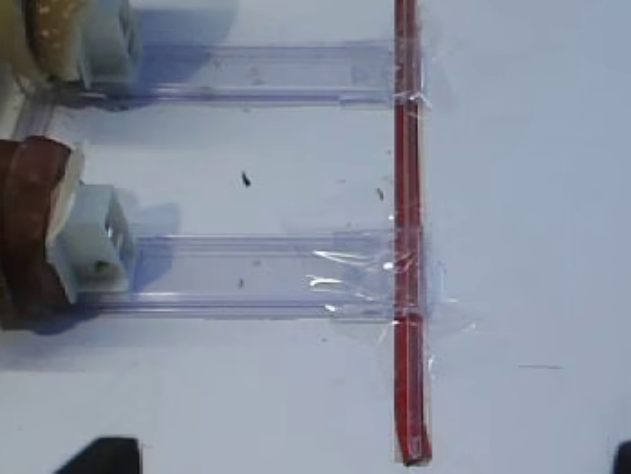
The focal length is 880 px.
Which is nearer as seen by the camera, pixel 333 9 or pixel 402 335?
pixel 402 335

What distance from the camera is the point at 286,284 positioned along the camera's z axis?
1.131 ft

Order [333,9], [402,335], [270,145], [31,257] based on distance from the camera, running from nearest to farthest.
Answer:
[31,257] → [402,335] → [270,145] → [333,9]

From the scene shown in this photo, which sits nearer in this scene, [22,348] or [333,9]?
[22,348]

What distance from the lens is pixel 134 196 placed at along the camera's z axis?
0.377m

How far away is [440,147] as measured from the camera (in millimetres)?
383

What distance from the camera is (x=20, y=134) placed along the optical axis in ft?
1.321

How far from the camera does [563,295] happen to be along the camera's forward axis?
1.091ft

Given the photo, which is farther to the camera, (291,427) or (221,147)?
(221,147)

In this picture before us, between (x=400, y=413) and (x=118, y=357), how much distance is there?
106 millimetres

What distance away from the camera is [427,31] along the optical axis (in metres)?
0.430

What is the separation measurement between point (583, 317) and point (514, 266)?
33 mm

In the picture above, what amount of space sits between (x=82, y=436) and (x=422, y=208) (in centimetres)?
15.7

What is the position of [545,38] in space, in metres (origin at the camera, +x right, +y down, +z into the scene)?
(0.110, -0.095, 0.421)

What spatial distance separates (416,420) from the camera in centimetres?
30.6

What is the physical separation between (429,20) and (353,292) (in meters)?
0.164

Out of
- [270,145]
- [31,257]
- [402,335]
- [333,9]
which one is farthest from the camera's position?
[333,9]

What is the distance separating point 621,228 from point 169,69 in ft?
0.717

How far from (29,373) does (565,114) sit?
247mm

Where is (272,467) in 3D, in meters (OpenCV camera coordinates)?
(-0.015, 0.078, 0.300)

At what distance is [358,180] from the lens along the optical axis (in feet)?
1.230

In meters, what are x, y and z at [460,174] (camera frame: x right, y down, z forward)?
(0.062, -0.027, 0.373)

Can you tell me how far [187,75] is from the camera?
42.0cm
